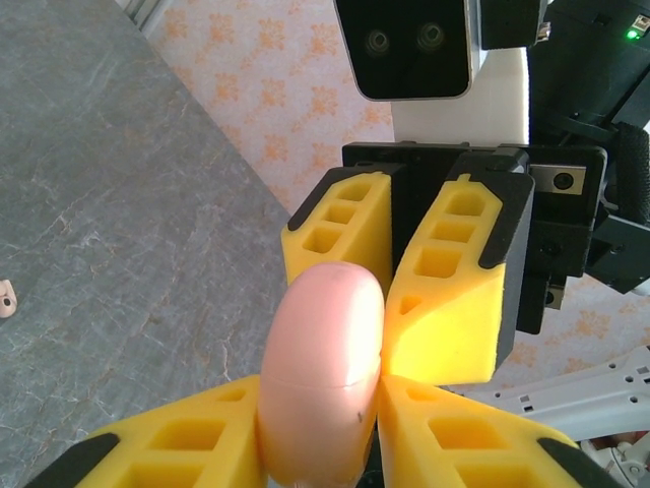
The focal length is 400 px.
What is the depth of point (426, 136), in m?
0.16
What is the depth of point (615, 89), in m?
0.17
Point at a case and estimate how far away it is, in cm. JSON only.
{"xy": [325, 366], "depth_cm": 7.0}
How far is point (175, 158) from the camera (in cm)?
55.5
